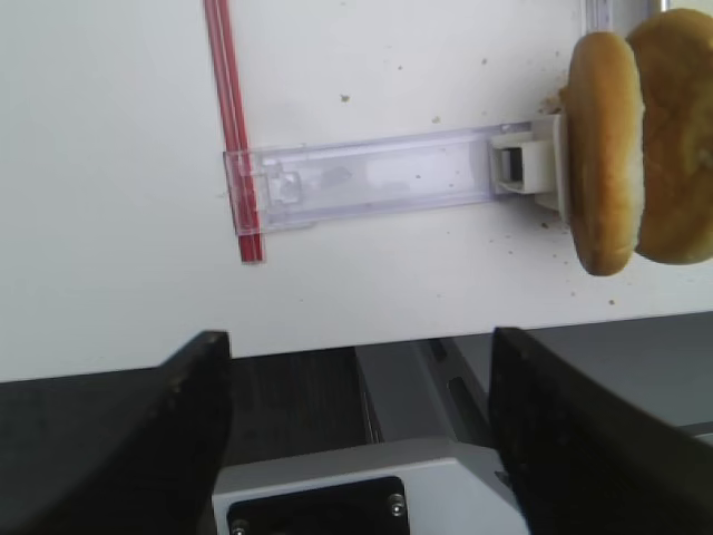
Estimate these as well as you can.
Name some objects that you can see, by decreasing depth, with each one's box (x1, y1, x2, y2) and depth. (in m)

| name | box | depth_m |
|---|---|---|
| red stick | [204, 0, 263, 263] | 0.256 |
| clear plastic tray | [225, 0, 665, 236] | 0.255 |
| white plastic clip | [489, 114, 569, 223] | 0.210 |
| bread bun | [628, 9, 713, 264] | 0.182 |
| bread bun | [564, 32, 644, 275] | 0.169 |

